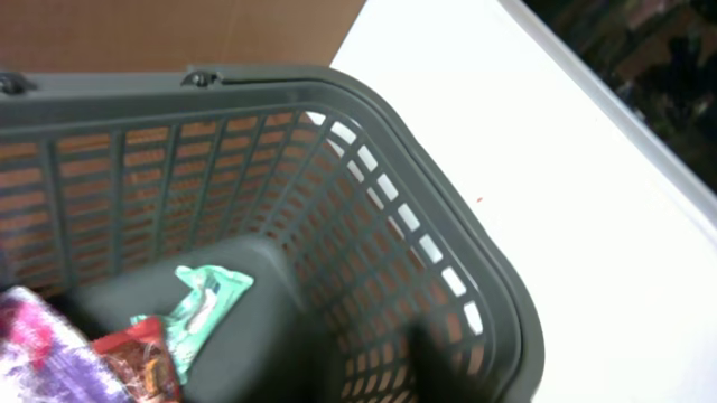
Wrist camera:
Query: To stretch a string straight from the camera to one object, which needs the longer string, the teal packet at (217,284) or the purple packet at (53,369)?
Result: the teal packet
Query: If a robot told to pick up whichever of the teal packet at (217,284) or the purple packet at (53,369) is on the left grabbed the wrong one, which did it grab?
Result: the teal packet
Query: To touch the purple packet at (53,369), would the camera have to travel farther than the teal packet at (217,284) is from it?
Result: no
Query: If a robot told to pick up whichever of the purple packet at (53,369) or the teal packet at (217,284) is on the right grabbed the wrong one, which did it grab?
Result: the purple packet
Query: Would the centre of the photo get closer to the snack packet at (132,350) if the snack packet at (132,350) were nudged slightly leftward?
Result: no
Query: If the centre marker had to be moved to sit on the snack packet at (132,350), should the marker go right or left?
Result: left
